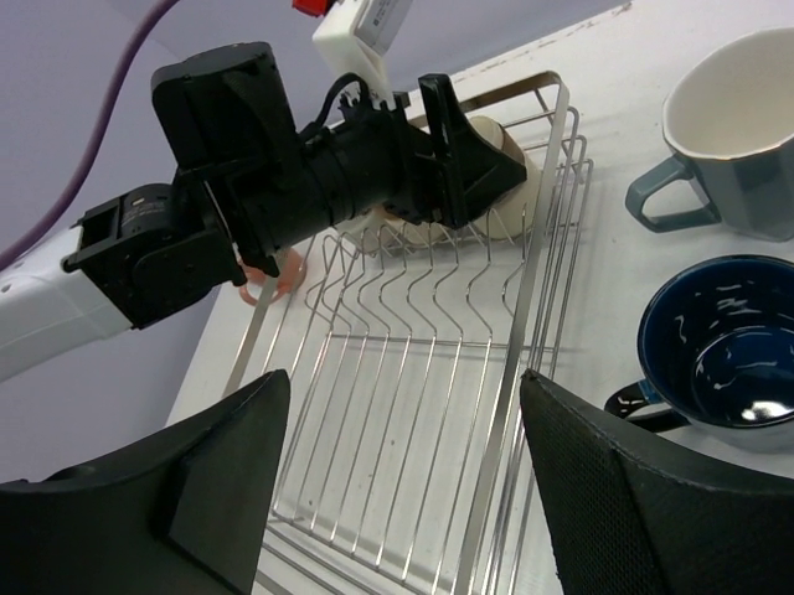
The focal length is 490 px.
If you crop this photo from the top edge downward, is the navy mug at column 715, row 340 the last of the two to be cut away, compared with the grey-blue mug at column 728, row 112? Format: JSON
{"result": "yes"}
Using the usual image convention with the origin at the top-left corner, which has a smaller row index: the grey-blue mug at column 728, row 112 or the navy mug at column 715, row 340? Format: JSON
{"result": "the grey-blue mug"}
